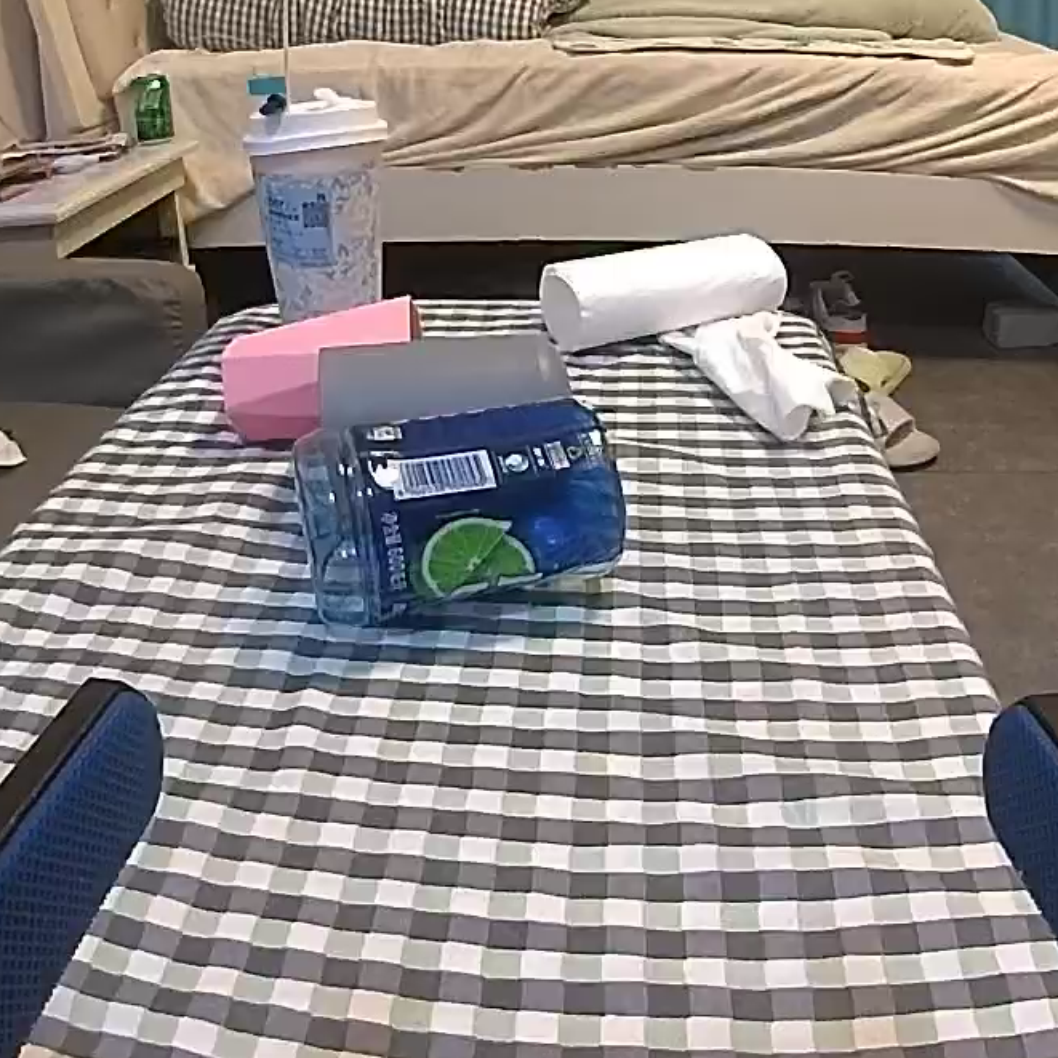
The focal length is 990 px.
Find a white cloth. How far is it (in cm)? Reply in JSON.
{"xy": [780, 389], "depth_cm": 47.2}
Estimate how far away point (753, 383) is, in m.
0.49
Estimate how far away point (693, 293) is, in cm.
57.4
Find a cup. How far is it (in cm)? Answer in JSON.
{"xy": [317, 151], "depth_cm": 52.1}
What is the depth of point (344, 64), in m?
1.65
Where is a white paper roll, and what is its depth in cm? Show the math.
Location: (628, 295)
Endpoints: (543, 311), (783, 269)
Size in the image = sqrt((783 - 543)**2 + (311 - 269)**2) = 244 px
True size ~ 14.7 cm
Distance = focal length * true size / size in the image = 990 * 14.7 / 244 = 59.6 cm
